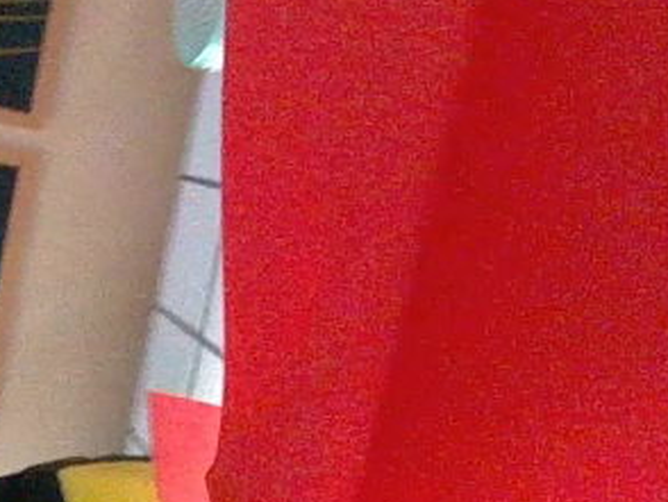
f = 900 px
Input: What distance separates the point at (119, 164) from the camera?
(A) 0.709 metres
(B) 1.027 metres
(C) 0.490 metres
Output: (A) 0.709 metres
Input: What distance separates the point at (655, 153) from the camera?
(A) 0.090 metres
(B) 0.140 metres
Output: (B) 0.140 metres
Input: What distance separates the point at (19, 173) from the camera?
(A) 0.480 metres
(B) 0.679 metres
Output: (B) 0.679 metres
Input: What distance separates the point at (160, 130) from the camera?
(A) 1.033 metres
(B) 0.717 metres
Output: (B) 0.717 metres
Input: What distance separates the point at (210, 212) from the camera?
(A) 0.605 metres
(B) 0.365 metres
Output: (A) 0.605 metres
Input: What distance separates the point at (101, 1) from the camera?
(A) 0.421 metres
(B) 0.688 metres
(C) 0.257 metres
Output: (B) 0.688 metres
